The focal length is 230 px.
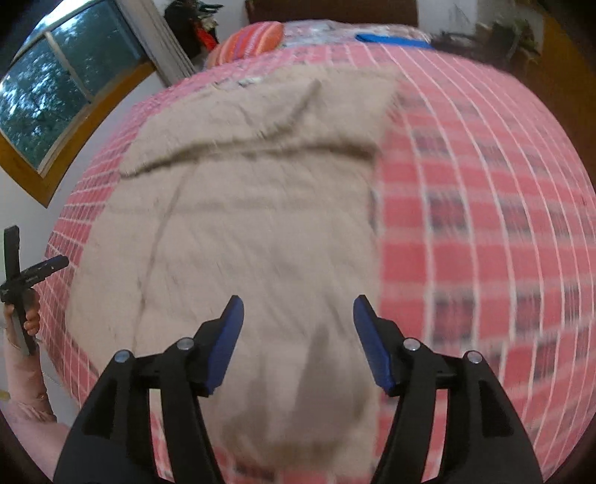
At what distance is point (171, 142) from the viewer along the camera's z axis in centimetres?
29.9

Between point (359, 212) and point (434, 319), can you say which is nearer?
point (434, 319)

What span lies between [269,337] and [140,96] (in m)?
2.026

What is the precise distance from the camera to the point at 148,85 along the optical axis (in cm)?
120.9

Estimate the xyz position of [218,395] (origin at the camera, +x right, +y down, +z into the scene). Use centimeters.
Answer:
(-6.6, 12.2, 14.5)

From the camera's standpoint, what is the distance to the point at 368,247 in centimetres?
18.9

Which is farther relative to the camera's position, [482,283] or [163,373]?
[482,283]

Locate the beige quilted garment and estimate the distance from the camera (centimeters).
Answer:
[261,223], 20.2 centimeters

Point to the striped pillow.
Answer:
(253,37)

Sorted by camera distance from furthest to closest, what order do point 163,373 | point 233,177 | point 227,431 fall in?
1. point 233,177
2. point 227,431
3. point 163,373

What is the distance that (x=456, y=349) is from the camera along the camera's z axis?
0.449ft

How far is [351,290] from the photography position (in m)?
0.168

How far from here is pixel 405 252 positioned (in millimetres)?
181

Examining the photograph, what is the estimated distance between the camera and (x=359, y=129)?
213 mm

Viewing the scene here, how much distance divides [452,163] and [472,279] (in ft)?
0.448

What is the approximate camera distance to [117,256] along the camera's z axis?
0.239 m

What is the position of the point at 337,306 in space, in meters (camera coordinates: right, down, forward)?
(0.027, 0.045, 0.160)

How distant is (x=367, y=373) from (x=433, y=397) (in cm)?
10.0
